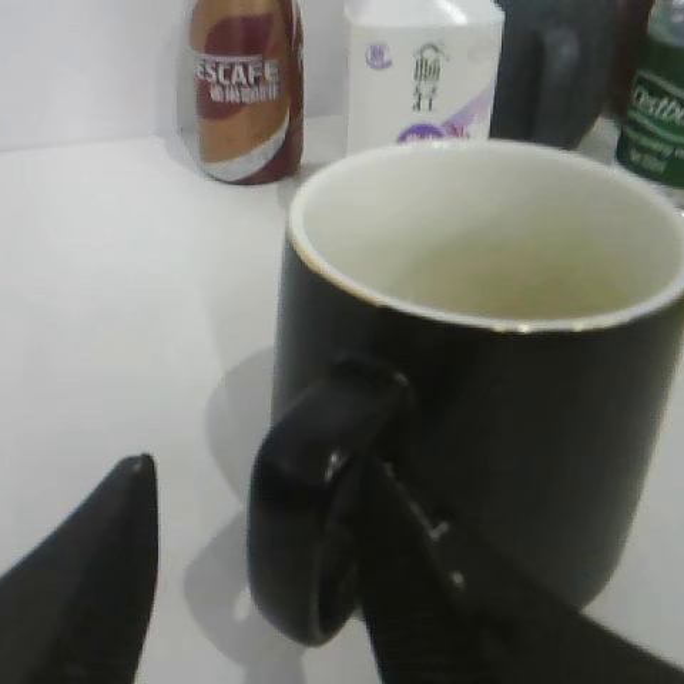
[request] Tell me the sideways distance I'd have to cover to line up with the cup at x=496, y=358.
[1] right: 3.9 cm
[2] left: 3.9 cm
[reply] [1] right: 3.9 cm
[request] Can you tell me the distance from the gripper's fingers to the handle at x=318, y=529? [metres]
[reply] 0.014 m
